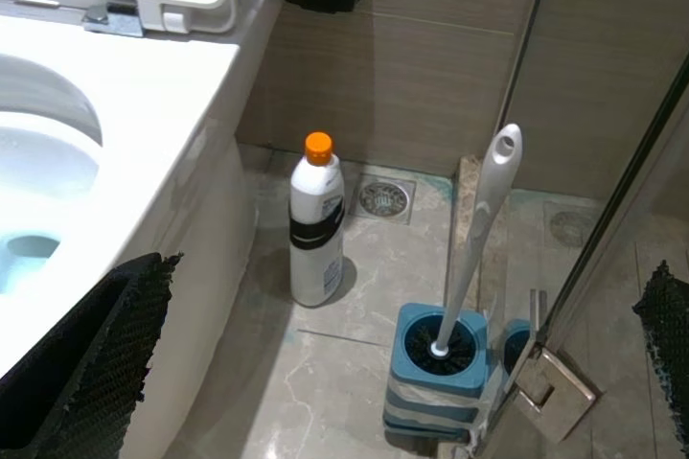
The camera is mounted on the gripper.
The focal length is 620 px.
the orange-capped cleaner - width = 7.4cm
